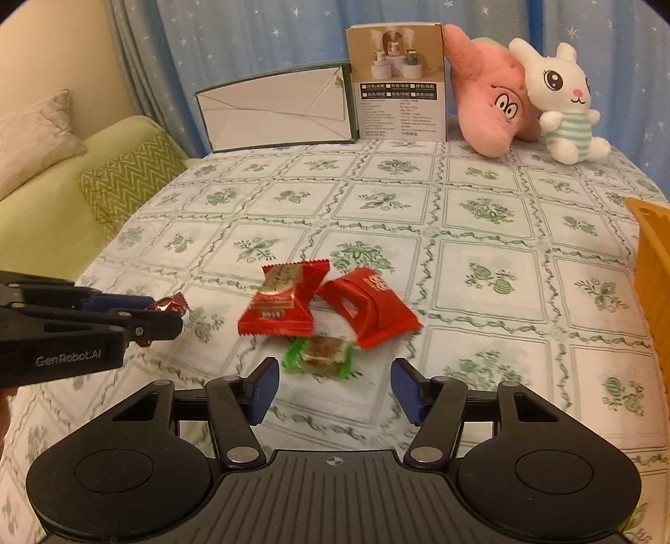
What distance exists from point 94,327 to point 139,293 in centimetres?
17.9

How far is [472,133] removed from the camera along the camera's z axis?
1.104 ft

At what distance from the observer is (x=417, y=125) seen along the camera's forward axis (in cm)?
39.5

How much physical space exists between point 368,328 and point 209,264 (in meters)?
0.170

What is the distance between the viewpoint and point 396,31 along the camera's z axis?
0.303 m

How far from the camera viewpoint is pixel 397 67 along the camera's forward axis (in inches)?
13.47

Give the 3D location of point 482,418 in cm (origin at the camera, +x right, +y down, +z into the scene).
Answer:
(4.5, 3.9, 8.2)

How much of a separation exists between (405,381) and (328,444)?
0.064 meters

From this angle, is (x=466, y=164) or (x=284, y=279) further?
(x=466, y=164)

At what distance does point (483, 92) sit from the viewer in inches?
13.02

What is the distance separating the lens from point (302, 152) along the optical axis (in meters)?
0.427

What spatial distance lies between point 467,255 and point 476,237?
25 mm

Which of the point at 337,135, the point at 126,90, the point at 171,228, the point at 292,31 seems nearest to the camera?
the point at 171,228

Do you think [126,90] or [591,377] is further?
[126,90]

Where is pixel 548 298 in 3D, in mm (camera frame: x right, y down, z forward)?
(153, 6, 185)

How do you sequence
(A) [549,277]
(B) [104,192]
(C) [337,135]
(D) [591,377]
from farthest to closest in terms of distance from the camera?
(B) [104,192]
(C) [337,135]
(A) [549,277]
(D) [591,377]

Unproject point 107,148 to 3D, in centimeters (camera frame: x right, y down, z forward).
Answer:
(-85.9, -53.7, 87.4)

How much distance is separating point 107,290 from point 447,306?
32.6cm

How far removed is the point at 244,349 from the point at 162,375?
0.065 metres

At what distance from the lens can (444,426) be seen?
6.7 cm

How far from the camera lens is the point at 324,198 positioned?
31.4 centimetres

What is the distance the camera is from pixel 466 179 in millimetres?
307
